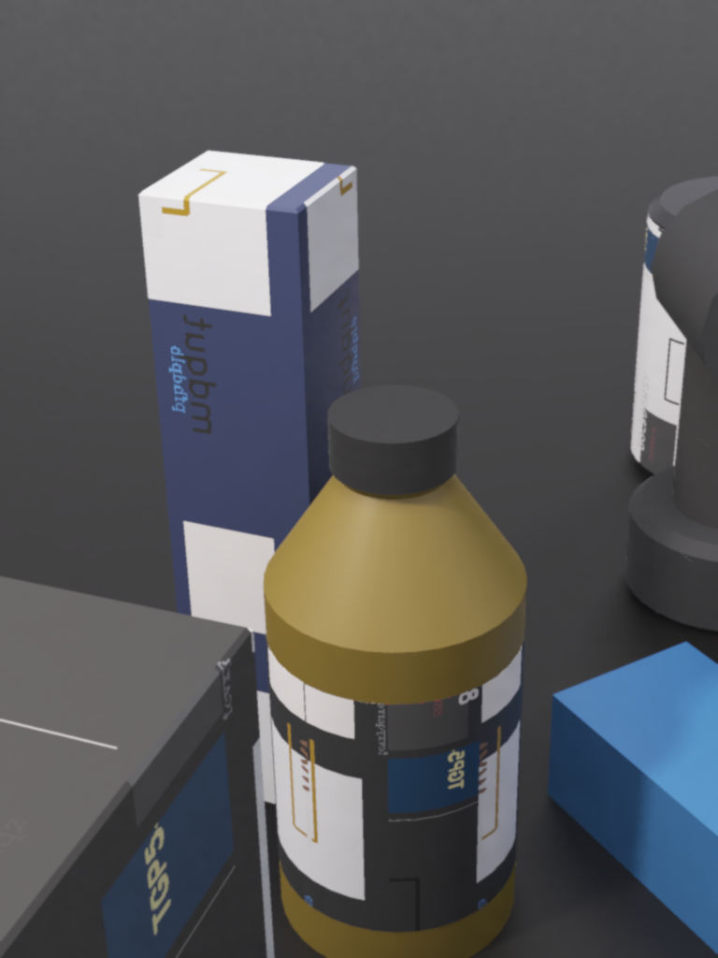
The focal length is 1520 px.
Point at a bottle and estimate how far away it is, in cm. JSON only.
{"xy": [395, 692], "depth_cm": 34.6}
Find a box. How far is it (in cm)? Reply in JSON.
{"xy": [248, 368], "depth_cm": 37.9}
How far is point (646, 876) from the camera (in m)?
0.41
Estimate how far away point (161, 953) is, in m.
0.21
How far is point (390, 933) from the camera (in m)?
0.38
